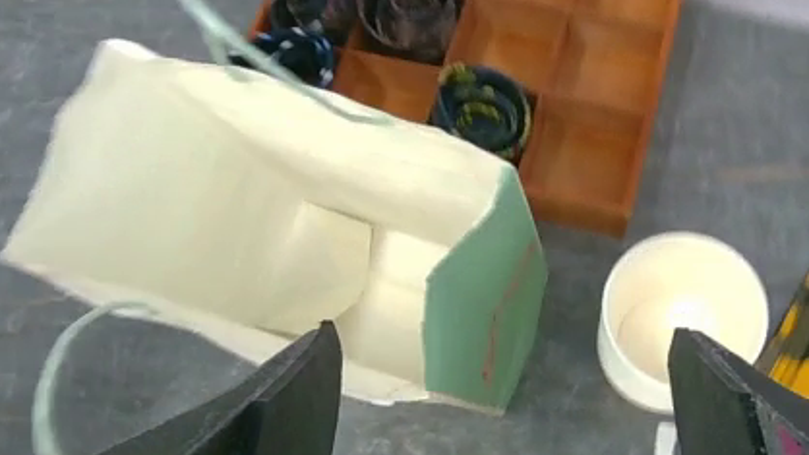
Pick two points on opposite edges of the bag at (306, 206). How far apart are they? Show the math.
Physical size ≈ 12.0 cm
Edges: (240, 354), (353, 102)
Size in the image = √((353 - 240)² + (354 - 102)²) = 276 px
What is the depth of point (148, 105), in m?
0.365
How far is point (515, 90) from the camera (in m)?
0.582
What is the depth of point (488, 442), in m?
0.553
